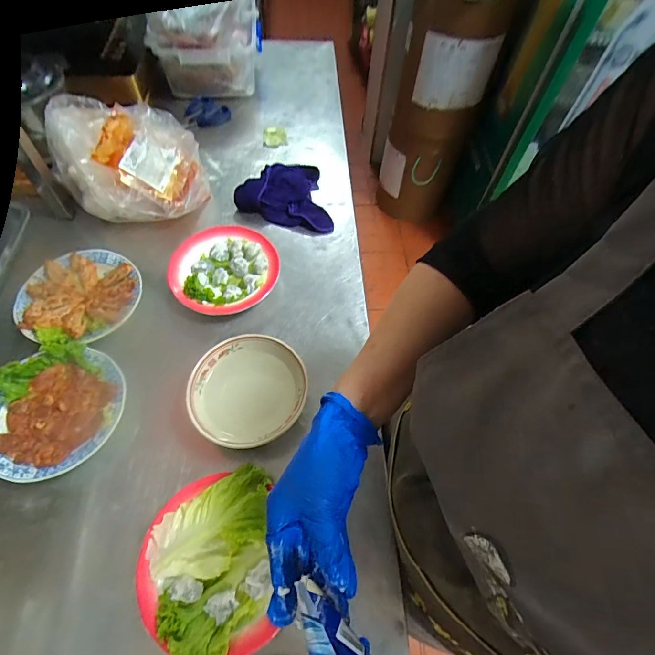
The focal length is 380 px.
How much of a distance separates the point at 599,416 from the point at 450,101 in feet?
4.458

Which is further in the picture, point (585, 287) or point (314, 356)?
point (314, 356)

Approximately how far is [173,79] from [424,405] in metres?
0.871

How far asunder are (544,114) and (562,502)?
128.2cm

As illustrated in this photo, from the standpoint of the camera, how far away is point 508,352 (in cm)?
21.3

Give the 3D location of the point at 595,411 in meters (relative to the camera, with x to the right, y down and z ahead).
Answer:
(0.123, 0.038, 0.176)

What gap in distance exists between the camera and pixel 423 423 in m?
0.259

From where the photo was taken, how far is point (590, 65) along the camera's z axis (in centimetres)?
110.5

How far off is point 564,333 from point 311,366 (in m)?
0.391

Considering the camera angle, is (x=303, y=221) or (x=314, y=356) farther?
(x=303, y=221)

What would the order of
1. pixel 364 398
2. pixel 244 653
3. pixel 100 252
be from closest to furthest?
1. pixel 364 398
2. pixel 244 653
3. pixel 100 252

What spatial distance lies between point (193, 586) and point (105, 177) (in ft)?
1.796

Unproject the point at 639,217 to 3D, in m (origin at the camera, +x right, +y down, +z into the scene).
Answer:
(0.142, -0.050, 0.175)

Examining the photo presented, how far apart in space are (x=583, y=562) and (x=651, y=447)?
0.197 ft

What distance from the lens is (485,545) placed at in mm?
211

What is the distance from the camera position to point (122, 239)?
0.681 m

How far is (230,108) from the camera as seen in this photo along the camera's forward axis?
0.818 meters

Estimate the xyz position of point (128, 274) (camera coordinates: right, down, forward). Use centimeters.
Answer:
(-29.9, -7.9, 57.7)

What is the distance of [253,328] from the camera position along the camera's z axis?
573 millimetres

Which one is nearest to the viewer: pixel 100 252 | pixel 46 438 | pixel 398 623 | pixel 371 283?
pixel 398 623

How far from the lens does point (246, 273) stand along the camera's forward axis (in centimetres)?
59.6

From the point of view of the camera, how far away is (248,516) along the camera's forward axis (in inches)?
16.65
